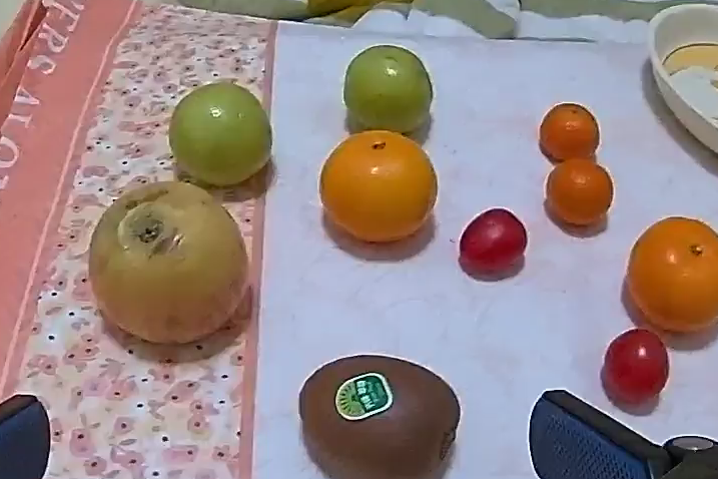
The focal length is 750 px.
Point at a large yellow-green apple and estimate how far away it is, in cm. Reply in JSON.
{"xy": [169, 267], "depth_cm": 30.3}
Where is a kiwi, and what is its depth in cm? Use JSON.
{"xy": [376, 416], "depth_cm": 27.0}
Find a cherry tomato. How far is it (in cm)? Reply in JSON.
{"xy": [637, 357], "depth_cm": 30.3}
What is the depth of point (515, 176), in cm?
41.7
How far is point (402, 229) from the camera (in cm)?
36.1
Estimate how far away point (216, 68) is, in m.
0.48
